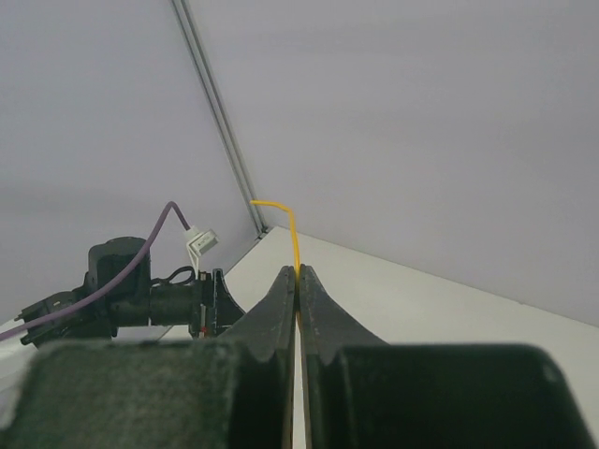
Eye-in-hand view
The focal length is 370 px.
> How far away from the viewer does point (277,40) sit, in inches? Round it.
29
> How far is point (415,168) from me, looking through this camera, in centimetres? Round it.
73
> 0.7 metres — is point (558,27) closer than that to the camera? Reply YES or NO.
YES
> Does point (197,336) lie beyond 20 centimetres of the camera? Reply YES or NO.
YES
